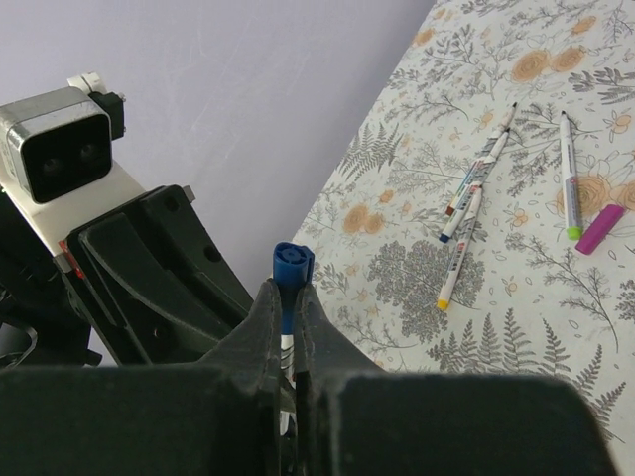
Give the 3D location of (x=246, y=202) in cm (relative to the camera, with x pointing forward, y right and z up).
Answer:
(69.1, -11.5, 5.7)

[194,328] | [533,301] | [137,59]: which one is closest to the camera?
[194,328]

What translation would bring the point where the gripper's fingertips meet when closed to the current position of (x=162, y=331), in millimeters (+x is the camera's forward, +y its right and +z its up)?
(58, -67, -27)

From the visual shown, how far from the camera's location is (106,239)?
19.1 centimetres

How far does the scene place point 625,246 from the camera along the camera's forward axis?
32.8cm

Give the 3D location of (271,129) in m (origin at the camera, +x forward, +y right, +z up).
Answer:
(0.671, -0.073, 0.169)

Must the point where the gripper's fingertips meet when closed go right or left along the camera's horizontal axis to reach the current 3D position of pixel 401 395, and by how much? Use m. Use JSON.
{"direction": "right", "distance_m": 0.016}

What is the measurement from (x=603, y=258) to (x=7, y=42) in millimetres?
661

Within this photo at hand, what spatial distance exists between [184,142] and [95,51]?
0.521 feet

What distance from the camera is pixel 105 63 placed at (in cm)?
54.7

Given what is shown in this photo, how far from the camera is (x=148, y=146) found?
0.601m

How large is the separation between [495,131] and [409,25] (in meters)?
0.350

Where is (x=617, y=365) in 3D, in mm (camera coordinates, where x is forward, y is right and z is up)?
(300, 203, -87)

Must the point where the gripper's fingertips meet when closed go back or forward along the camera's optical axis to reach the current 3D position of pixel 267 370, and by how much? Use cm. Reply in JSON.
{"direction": "back", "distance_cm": 7.3}

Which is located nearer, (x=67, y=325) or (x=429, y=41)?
(x=67, y=325)

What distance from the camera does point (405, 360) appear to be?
0.432 m

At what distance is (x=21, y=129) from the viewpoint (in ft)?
0.552

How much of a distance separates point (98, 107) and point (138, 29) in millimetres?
440

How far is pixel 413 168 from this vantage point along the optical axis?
0.547 m

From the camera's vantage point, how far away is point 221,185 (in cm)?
66.5

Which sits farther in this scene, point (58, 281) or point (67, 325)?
point (67, 325)

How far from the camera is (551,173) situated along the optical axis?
0.400 m

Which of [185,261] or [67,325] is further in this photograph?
[67,325]

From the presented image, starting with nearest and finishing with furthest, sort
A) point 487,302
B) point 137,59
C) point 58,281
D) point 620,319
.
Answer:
1. point 58,281
2. point 620,319
3. point 487,302
4. point 137,59

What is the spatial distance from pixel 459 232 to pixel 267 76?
377 mm

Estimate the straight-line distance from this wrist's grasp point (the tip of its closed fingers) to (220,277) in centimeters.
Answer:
7.0

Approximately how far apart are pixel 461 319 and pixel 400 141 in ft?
0.914
